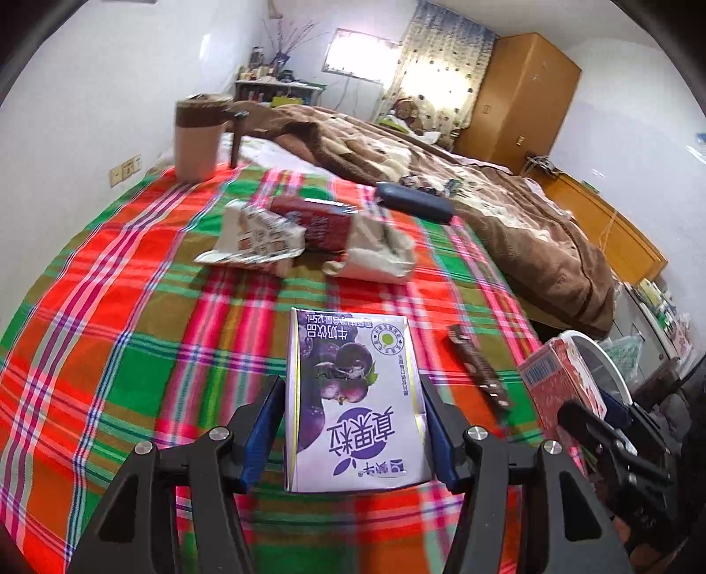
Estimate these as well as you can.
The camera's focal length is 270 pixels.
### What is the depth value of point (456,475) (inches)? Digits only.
2.5

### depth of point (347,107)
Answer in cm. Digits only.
206.3

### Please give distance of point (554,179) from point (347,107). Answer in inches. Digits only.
75.9

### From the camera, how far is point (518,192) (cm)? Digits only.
131.9

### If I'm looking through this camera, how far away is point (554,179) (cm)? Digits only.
142.0

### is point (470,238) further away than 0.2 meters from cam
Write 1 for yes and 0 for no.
1

